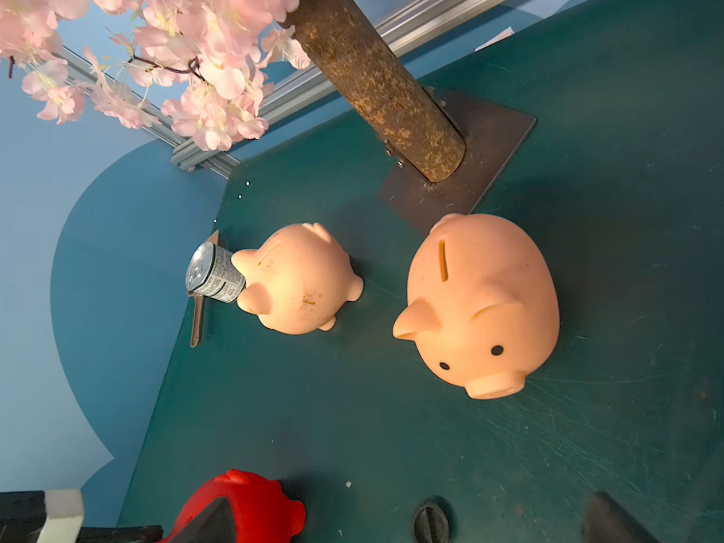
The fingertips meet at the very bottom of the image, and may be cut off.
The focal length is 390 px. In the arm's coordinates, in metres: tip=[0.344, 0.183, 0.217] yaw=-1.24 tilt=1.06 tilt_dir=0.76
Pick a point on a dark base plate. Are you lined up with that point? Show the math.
Dark base plate: at (497, 128)
Spot straight below the gripper: (595, 518)
Offset right in the image ≈ -0.023 m
Offset up in the image ≈ 0.328 m
Image right, in the arm's axes = (cos(yaw), sin(yaw)) = (cos(-1.24), sin(-1.24)) = (0.325, -0.946)
Image up, in the arm's axes = (-sin(yaw), cos(yaw)) = (0.946, 0.325)
Move = offset right × image right + offset up × image up = -0.023 × (0.325, -0.946) + 0.328 × (0.946, 0.325) = (0.303, 0.128) m
Goal = tip + move = (0.344, 0.183) + (0.303, 0.128) = (0.647, 0.311) m
Distance to move = √(0.303² + 0.128²) = 0.329 m
Lined up (within 0.02 m)? 0.329 ≥ 0.02, so no
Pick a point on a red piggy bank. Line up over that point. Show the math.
Red piggy bank: at (268, 515)
Spot straight below the gripper: (595, 518)
Offset right in the image ≈ -0.266 m
Offset up in the image ≈ -0.001 m
Image right, in the arm's axes = (cos(yaw), sin(yaw)) = (cos(-1.24), sin(-1.24)) = (0.325, -0.946)
Image up, in the arm's axes = (-sin(yaw), cos(yaw)) = (0.946, 0.325)
Move = offset right × image right + offset up × image up = -0.266 × (0.325, -0.946) + (-0.001) × (0.946, 0.325) = (-0.087, 0.251) m
Goal = tip + move = (0.344, 0.183) + (-0.087, 0.251) = (0.257, 0.434) m
Distance to move = √((-0.087)² + 0.251²) = 0.266 m
Already lined up (within 0.02 m)? 0.266 ≥ 0.02, so no
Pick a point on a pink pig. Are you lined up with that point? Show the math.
Pink pig: at (481, 314)
Spot straight below the gripper: (595, 518)
Offset right in the image ≈ -0.020 m
Offset up in the image ≈ 0.100 m
Image right, in the arm's axes = (cos(yaw), sin(yaw)) = (cos(-1.24), sin(-1.24)) = (0.325, -0.946)
Image up, in the arm's axes = (-sin(yaw), cos(yaw)) = (0.946, 0.325)
Move = offset right × image right + offset up × image up = -0.020 × (0.325, -0.946) + 0.100 × (0.946, 0.325) = (0.088, 0.051) m
Goal = tip + move = (0.344, 0.183) + (0.088, 0.051) = (0.432, 0.234) m
Distance to move = √(0.088² + 0.051²) = 0.102 m
Lined up (within 0.02 m)? 0.102 ≥ 0.02, so no
